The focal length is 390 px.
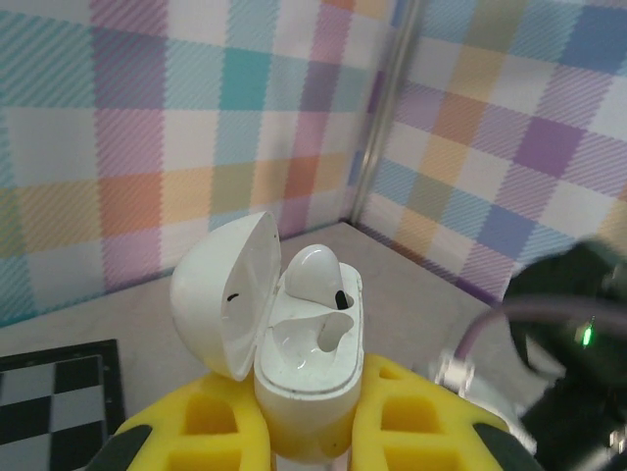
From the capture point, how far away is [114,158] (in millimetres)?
492

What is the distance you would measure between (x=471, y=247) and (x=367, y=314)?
0.328 m

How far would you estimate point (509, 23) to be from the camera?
683 millimetres

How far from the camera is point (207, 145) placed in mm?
587

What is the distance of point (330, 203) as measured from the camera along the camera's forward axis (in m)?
0.911

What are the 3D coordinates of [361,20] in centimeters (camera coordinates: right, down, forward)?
(10.0, -40.1, 70.7)

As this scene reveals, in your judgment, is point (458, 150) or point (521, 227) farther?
point (458, 150)

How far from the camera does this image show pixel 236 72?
566 mm

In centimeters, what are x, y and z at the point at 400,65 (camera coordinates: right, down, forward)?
(19.5, -36.2, 81.0)

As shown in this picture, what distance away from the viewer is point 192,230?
0.638 metres

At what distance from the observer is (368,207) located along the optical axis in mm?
972

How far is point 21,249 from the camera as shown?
0.458 metres

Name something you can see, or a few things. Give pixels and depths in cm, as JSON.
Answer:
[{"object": "open white charging case", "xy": [309, 363], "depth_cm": 6.9}]

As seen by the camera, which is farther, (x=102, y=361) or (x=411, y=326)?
(x=411, y=326)

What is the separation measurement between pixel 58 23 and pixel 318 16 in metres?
0.392

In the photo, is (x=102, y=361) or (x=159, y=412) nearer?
(x=159, y=412)

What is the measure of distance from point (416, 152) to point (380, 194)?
0.447 ft

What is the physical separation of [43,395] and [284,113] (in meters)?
0.526
